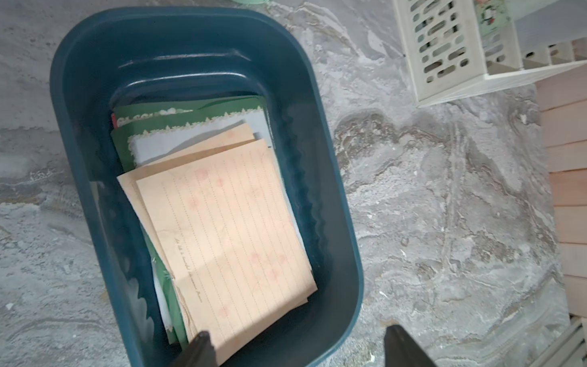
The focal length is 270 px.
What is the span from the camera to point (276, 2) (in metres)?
0.274

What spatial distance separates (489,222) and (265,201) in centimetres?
36.6

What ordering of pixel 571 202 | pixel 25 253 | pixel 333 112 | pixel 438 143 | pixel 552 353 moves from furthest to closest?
pixel 571 202 > pixel 552 353 > pixel 438 143 > pixel 333 112 > pixel 25 253

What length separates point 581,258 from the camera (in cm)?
50.1

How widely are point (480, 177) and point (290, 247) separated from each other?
1.083 ft

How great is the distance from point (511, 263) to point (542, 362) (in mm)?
181

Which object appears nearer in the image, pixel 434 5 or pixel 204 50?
pixel 204 50

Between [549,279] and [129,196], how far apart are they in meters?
0.663

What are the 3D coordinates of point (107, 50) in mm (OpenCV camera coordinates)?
(-116, -78, 172)

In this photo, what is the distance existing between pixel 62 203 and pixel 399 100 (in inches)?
13.68

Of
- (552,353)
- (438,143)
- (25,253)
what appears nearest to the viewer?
(25,253)

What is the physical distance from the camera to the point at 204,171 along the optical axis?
22.2cm

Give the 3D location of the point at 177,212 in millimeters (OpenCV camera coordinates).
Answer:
(-89, 21, 209)

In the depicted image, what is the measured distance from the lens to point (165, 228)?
20.4cm

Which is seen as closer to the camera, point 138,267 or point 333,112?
point 138,267

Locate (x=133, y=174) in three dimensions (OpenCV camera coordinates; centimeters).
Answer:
(-11.6, -0.6, 20.1)

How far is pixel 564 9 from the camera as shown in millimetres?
305

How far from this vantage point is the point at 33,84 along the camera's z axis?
0.625ft

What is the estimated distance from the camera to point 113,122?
0.205 metres

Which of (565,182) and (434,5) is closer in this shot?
(434,5)

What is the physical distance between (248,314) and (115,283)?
0.378 ft

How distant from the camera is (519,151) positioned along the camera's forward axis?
460 millimetres

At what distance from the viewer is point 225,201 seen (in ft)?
0.751
